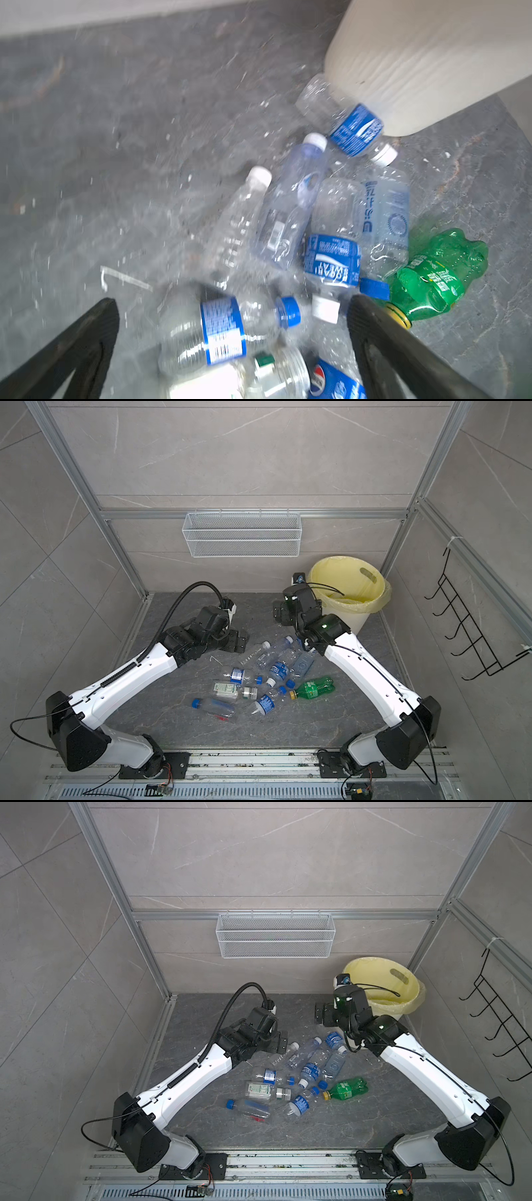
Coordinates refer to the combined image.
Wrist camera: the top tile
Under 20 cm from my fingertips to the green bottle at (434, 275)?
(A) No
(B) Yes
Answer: (A)
